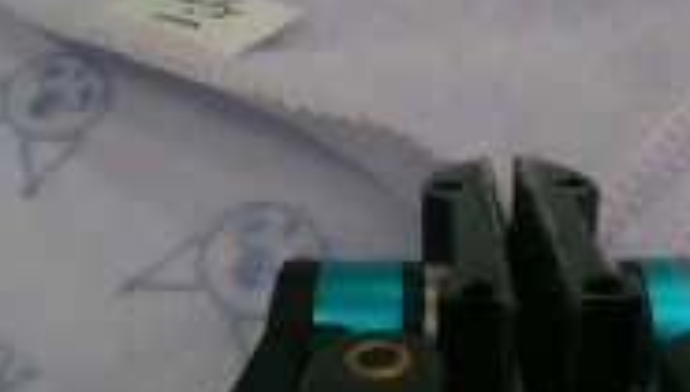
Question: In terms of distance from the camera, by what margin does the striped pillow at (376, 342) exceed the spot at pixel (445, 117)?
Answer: I can't answer that: there isn't a striped pillow in the photo.

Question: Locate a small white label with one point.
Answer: (195, 13)

